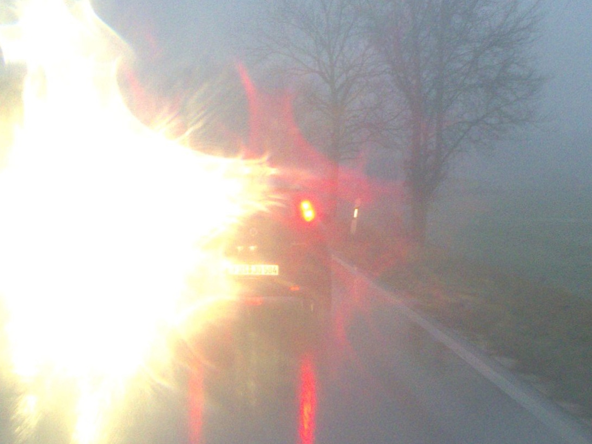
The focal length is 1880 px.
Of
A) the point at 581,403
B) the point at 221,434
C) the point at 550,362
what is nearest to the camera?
the point at 581,403

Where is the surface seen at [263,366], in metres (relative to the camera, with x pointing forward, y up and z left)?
(18.73, -1.44, 0.32)

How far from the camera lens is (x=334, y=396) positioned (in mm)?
18685

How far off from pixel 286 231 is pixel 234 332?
1.12 m

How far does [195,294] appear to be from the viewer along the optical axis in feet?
61.7

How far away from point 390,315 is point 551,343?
2985 millimetres

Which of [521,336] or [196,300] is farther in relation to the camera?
[196,300]

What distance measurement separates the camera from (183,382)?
18.8m

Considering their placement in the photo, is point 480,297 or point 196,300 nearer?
point 196,300

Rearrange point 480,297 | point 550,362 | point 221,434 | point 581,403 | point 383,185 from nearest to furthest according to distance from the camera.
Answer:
1. point 581,403
2. point 550,362
3. point 221,434
4. point 480,297
5. point 383,185

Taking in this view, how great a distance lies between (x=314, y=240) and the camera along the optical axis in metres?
18.7

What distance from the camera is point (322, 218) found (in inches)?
745

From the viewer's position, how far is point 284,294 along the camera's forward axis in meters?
18.7

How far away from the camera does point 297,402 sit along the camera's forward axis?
1877 centimetres

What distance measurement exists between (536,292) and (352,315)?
4.02 m

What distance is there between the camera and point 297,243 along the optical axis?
18741 millimetres

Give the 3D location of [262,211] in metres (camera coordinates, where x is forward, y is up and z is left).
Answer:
(18.79, 0.10, 0.34)

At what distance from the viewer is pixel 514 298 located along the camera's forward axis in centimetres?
2045

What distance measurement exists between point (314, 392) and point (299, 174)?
2173 mm

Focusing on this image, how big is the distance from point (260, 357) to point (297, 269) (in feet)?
3.12

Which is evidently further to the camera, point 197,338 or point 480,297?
point 480,297

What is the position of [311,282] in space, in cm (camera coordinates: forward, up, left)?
(1875, -60, -15)

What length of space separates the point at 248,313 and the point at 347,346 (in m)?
1.05
